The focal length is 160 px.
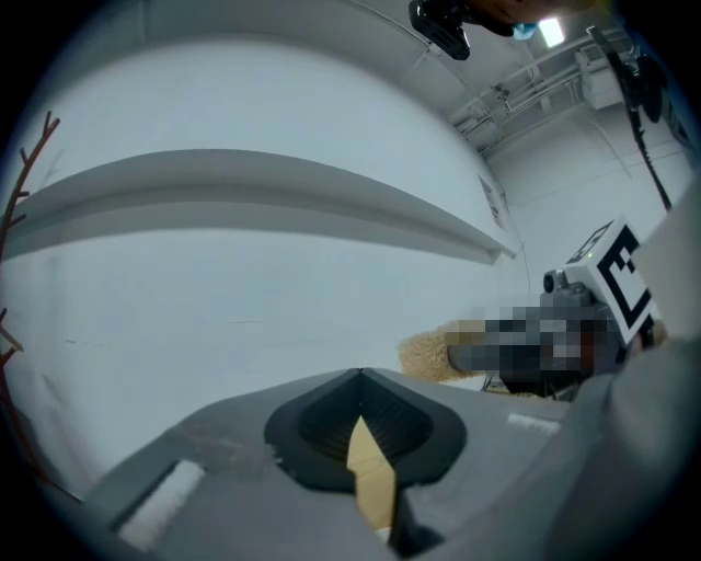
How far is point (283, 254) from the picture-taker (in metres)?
0.475

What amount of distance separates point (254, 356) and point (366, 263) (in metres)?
0.478

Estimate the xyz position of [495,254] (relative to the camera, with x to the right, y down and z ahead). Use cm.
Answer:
(144.0, -28.5, 136.4)

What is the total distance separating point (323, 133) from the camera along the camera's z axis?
0.427 m

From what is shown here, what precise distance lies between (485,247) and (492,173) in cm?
154.9

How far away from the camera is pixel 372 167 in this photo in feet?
1.639

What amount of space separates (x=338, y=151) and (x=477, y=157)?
2368mm

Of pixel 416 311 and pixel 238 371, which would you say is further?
pixel 416 311

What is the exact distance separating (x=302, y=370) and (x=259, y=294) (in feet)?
0.850

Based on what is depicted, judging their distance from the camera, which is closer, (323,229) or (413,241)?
(323,229)

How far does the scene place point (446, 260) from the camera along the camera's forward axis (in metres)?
0.911

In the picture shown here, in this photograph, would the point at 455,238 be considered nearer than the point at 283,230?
No

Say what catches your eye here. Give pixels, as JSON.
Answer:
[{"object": "tuft", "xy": [425, 350]}]

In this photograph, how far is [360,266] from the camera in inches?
23.86

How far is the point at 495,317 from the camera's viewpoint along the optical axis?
1274mm

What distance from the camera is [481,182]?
128.1cm

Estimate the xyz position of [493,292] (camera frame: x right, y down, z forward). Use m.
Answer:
(1.343, 0.088, 1.312)

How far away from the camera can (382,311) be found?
625 millimetres
